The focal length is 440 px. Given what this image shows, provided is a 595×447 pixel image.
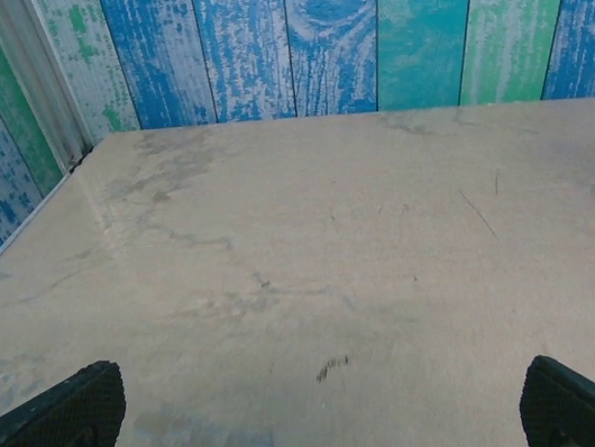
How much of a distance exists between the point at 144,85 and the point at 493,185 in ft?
1.294

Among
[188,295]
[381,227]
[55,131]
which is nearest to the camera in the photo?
[188,295]

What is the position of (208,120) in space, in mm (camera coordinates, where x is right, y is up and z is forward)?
(-107, 123, 533)

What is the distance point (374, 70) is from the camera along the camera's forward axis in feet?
1.607

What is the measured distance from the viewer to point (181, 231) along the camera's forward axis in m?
0.350

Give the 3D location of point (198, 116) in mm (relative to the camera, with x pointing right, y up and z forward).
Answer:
(-118, 128, 531)

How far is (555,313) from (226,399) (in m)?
0.190

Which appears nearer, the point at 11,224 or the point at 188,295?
the point at 188,295

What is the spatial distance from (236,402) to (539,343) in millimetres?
165

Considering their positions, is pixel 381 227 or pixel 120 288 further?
pixel 381 227

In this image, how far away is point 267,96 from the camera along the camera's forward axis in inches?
20.19

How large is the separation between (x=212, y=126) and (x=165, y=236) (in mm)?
204

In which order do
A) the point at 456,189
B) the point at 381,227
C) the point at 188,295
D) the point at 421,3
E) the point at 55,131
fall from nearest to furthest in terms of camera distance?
the point at 188,295 → the point at 381,227 → the point at 456,189 → the point at 421,3 → the point at 55,131

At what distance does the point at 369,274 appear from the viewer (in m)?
0.287

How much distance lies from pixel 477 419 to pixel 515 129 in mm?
322

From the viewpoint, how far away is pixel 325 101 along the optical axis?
51.3 cm

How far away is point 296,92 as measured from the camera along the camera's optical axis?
1.671 ft

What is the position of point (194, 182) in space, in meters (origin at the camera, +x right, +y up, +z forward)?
(-0.094, 0.038, 0.411)

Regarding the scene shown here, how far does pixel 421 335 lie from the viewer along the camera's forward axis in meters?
0.243

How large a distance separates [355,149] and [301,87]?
0.126 metres

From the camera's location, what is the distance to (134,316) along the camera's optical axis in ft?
0.923

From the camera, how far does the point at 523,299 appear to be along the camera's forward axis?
10.05 inches

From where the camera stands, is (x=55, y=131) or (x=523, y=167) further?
(x=55, y=131)
